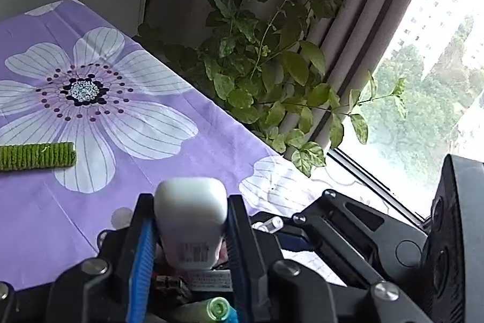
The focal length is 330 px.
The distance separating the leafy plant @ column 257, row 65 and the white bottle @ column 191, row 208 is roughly 55.8 cm.
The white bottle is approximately 2.3 cm in width.
